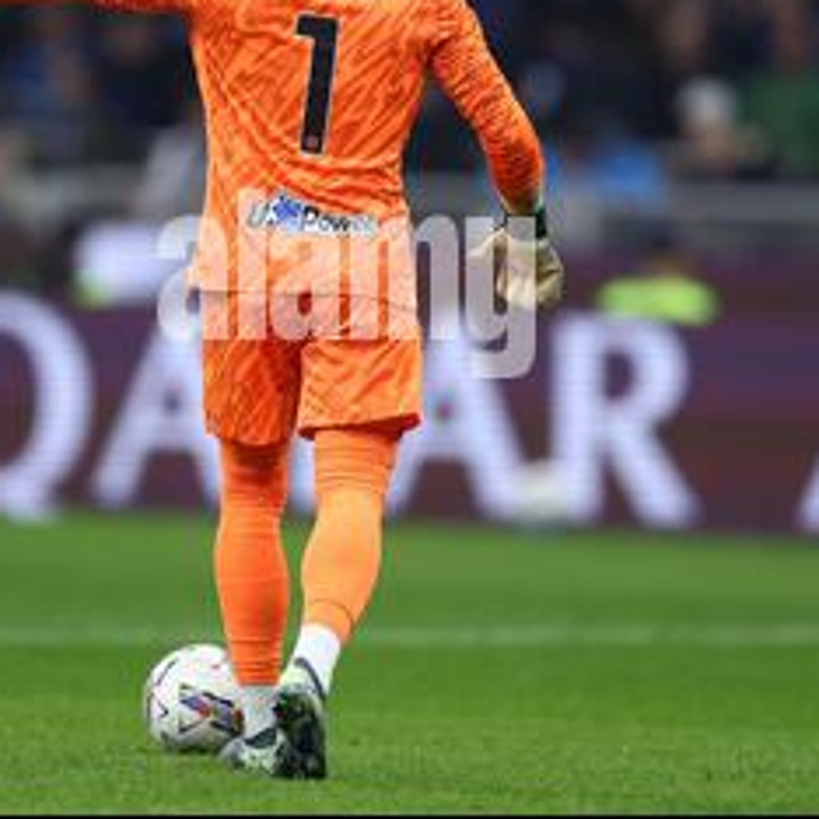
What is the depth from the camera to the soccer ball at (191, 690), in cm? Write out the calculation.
Opposite edges: (192, 643), (191, 753)
Actual span parallel to the image plane ≈ 27.7 cm
Span in the image = √((192 - 191)² + (753 - 643)²) = 110 px
Focal length ≈ 3720 px
Depth = focal length × actual span / span in the image = 3720 × 27.7 / 110 = 936.8 cm
